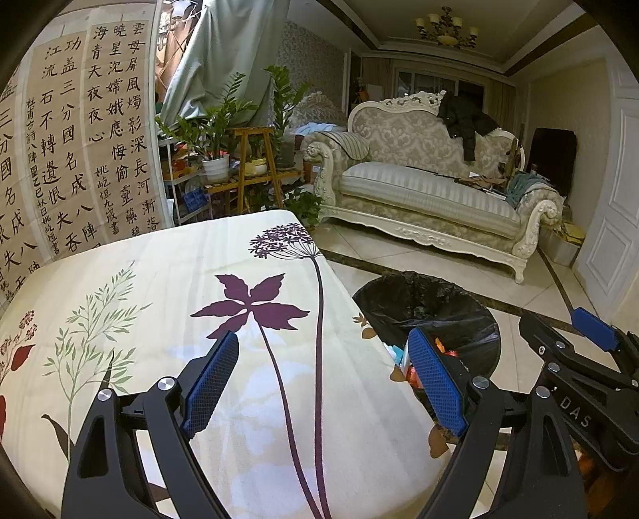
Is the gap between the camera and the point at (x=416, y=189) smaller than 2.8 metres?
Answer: Yes
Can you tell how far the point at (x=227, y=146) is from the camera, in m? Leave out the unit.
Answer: 1.21
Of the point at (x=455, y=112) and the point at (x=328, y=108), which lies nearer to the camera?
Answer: point at (x=455, y=112)
